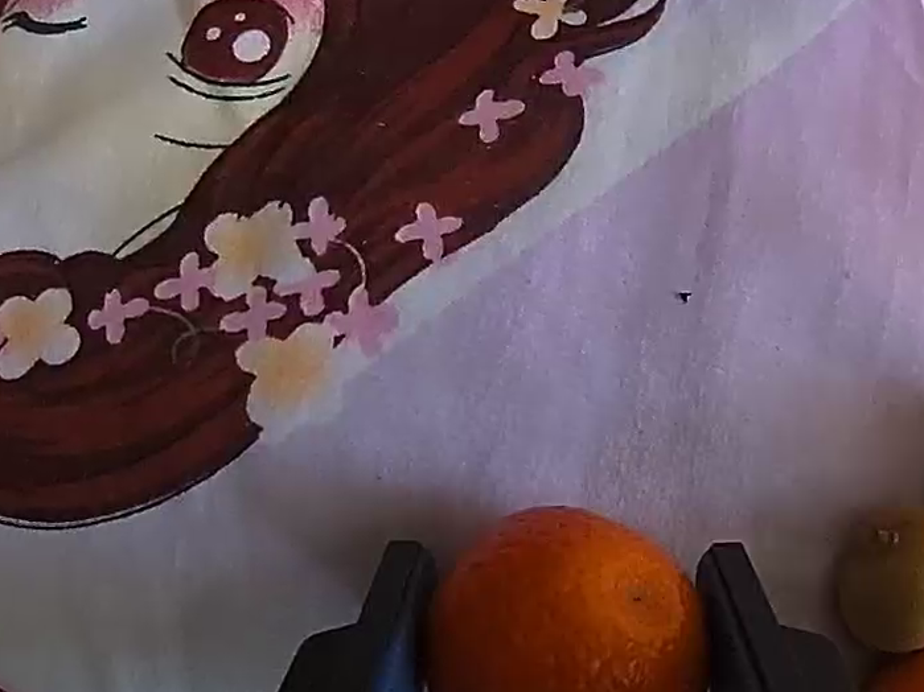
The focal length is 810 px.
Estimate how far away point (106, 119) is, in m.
0.124
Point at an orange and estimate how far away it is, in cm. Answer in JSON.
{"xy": [565, 646], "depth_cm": 9.5}
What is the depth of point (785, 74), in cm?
14.8
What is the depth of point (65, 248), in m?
0.120
